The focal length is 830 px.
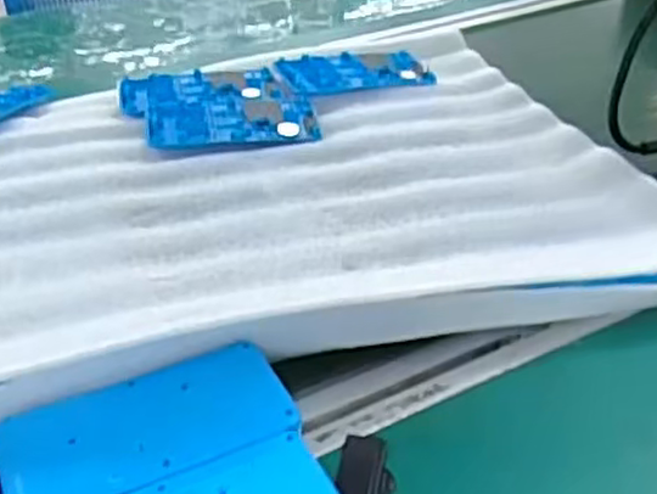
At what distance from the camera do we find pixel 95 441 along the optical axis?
1.270ft

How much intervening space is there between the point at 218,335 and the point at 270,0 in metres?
0.644

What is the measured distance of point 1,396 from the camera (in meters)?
0.394

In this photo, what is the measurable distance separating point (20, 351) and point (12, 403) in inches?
1.07

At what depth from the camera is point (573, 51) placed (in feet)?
3.493

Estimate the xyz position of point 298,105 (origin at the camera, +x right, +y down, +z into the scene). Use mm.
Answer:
(-24, -116, 683)

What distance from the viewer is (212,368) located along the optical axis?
1.398 feet

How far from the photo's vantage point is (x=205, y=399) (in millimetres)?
409

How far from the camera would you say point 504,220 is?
0.537 meters

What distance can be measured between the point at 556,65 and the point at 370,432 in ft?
2.550

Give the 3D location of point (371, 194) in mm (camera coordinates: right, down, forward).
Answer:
(30, -36, 573)

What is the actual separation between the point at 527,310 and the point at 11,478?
28.2 cm

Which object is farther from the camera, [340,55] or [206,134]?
[340,55]

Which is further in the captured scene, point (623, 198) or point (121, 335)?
point (623, 198)

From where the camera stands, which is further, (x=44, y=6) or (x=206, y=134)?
(x=44, y=6)

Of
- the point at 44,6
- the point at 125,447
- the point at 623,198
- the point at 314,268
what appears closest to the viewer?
the point at 125,447

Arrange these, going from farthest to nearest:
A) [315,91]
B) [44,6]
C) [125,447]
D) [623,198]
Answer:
[44,6]
[315,91]
[623,198]
[125,447]

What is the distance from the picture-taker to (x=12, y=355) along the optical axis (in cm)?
40.5

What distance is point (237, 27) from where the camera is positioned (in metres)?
0.943

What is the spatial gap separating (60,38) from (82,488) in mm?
2531

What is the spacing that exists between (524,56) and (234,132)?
58.6 cm

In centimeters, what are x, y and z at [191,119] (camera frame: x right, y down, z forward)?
(-10.8, -10.0, 65.5)

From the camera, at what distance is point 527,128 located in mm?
654
